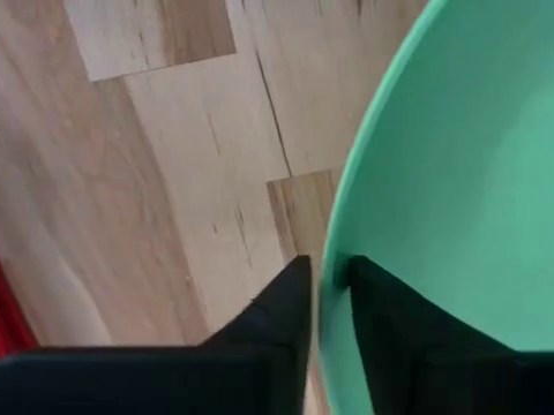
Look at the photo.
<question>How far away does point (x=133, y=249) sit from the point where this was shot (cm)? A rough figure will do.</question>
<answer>Around 13 cm.</answer>
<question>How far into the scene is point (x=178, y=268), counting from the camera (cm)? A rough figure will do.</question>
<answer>Estimated at 13 cm.</answer>
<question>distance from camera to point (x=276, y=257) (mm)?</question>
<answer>129 mm from the camera.</answer>
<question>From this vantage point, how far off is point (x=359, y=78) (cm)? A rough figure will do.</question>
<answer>I'd estimate 11 cm.</answer>
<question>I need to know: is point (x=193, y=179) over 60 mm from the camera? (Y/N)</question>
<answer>Y</answer>
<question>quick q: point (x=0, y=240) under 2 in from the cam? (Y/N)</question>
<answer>N</answer>
